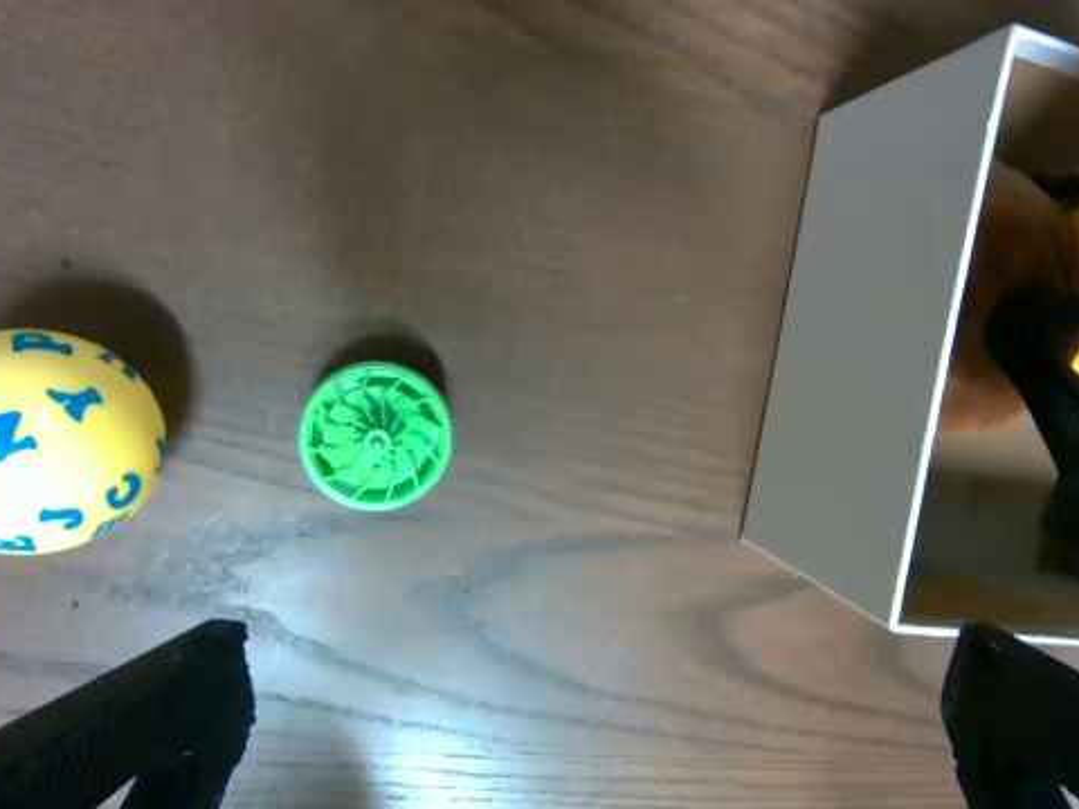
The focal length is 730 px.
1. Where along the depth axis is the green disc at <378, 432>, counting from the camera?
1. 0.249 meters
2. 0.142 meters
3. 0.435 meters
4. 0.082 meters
1.
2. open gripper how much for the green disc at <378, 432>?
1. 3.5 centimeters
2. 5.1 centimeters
2.
